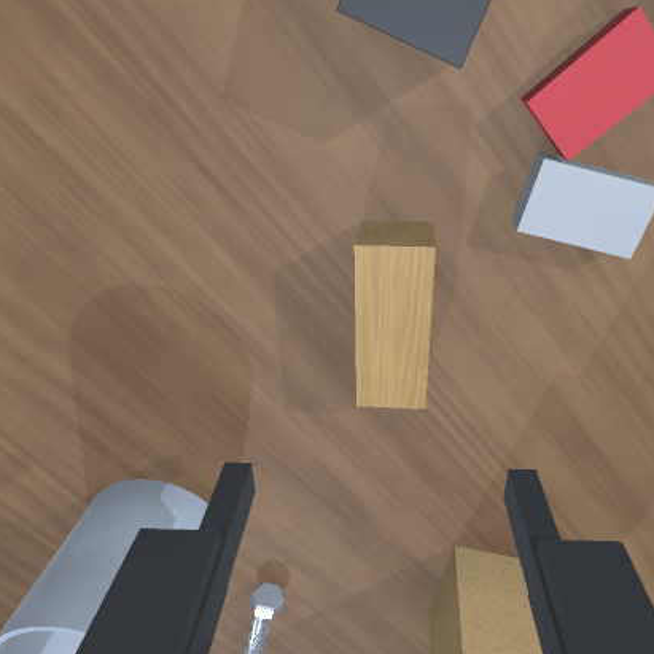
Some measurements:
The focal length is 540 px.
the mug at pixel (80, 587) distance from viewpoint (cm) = 25.8
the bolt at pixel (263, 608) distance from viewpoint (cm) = 33.6
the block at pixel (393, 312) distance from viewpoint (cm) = 21.5
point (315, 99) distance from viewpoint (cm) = 21.5
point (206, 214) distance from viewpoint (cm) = 24.3
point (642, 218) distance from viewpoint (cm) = 20.1
